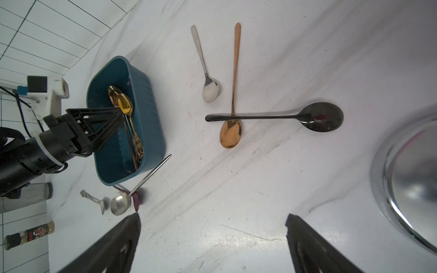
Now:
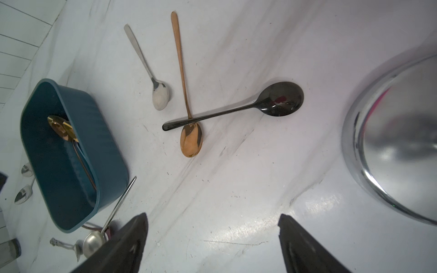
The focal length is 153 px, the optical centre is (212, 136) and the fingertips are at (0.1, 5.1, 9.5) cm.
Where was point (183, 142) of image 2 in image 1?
[224, 134]
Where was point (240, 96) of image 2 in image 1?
[283, 107]
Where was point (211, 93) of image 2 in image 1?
[256, 98]
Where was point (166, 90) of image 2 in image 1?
[217, 87]
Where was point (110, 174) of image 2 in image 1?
[154, 146]
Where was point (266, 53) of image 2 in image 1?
[315, 75]
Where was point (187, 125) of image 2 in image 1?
[229, 121]
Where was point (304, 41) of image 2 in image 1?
[354, 72]
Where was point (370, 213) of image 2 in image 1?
[387, 238]
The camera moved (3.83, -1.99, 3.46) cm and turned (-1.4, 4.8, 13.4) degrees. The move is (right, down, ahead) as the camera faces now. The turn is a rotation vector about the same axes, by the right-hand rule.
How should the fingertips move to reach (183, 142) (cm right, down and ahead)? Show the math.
Same point in image 1: (224, 134)
Lens distortion: small
With the camera's turn undone = (224, 134) rotated by (1.4, -4.8, -13.4) degrees = (210, 129)
Shift in x = 210 - 183 = 27 px
Pixels from centre = 210 - 212 = -2 px
Depth = (focal length * move right - pixels from centre * move ahead) / shift = (153 * 3.83 - (-2) * 3.46) / 27 = (585.99 - (-6.92)) / 27 = 592.91 / 27 = 22.0 cm
Right of the camera = (x - centre x) * depth / focal length = (183 - 212) * 22.0 / 153 = -4.2 cm
Down from the camera = (y - centre y) * depth / focal length = (142 - 136) * 22.0 / 153 = 0.9 cm
From the fingertips = (right, down, depth) - fingertips = (-4.2, 0.9, 22.0) - (0.1, 5.1, 9.5) = (-4.3, -4.2, 12.5) cm
Between the fingers? no
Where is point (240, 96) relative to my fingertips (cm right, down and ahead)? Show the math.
Same point in image 1: (283, 107)
Lens distortion: small
With the camera's turn undone = (283, 107) rotated by (1.4, -4.8, -13.4) degrees = (260, 90)
Shift in x = 260 - 240 = 20 px
Pixels from centre = 260 - 212 = 48 px
Depth = (focal length * move right - pixels from centre * move ahead) / shift = (153 * 3.83 - 48 * 3.46) / 20 = (585.99 - 166.08) / 20 = 419.91 / 20 = 21.0 cm
Right of the camera ≈ 3.9 cm
Down from the camera ≈ -5.1 cm
From the fingertips = (right, down, depth) - fingertips = (3.9, -5.1, 21.0) - (0.1, 5.1, 9.5) = (3.8, -10.2, 11.5) cm
Between the fingers? no
